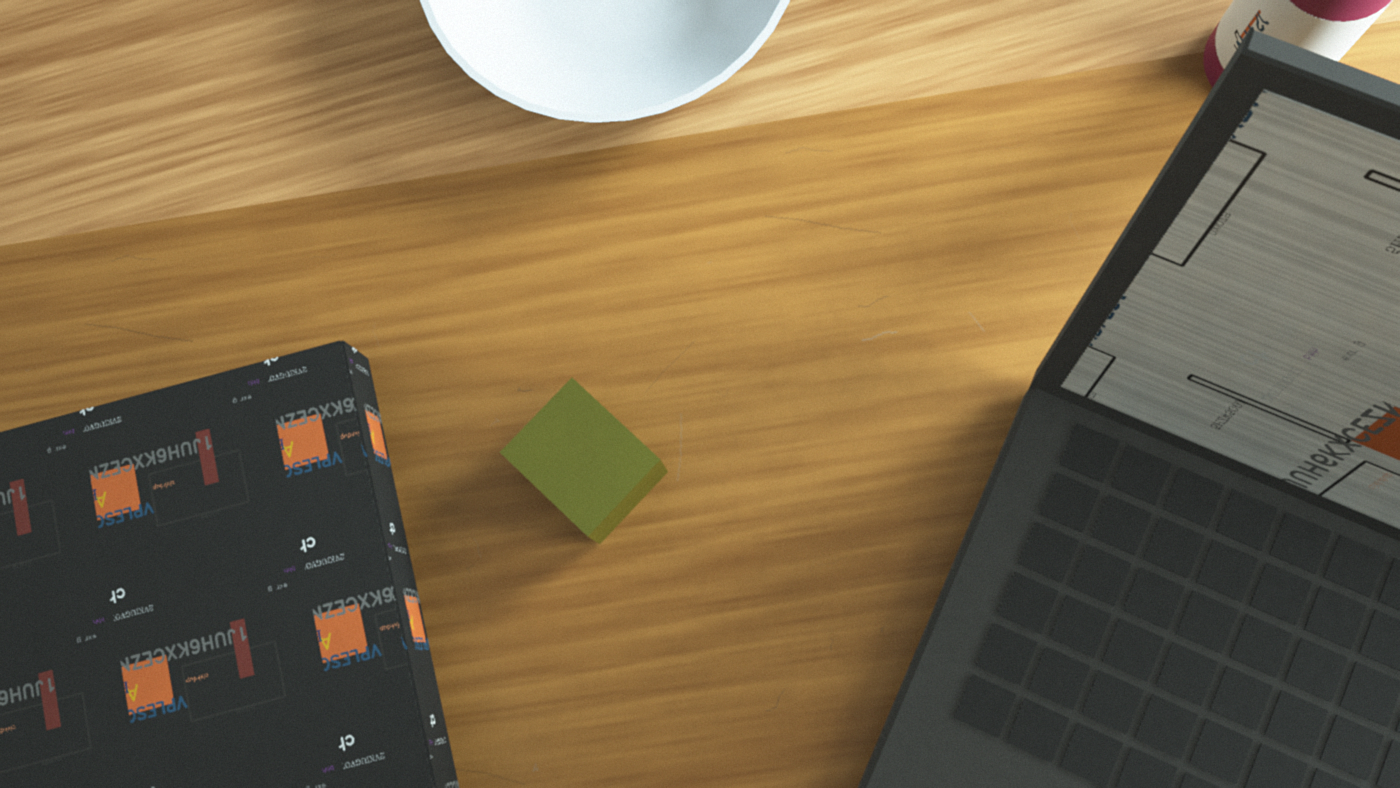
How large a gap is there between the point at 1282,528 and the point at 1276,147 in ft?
0.587

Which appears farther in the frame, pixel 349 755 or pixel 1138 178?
pixel 1138 178

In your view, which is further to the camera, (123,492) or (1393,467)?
(123,492)

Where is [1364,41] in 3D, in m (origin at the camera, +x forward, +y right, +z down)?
(0.503, 0.250, -0.133)

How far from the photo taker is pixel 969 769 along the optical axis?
449mm

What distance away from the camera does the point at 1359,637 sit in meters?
0.449

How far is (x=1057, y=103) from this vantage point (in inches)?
19.93

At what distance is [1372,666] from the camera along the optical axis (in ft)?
1.467

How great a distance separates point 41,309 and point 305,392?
0.128m

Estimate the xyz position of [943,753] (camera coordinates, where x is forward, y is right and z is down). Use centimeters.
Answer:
(45.0, 8.2, 12.1)

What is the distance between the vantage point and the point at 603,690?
47.4cm

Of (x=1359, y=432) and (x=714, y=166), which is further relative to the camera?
(x=714, y=166)

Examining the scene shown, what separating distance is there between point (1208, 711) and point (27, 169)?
0.486 meters

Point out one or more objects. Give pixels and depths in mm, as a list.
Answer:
- block (585, 461): 460 mm

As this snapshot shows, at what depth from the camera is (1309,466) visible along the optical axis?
17.26 inches

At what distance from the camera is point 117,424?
47.4cm

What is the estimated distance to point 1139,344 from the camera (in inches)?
16.60
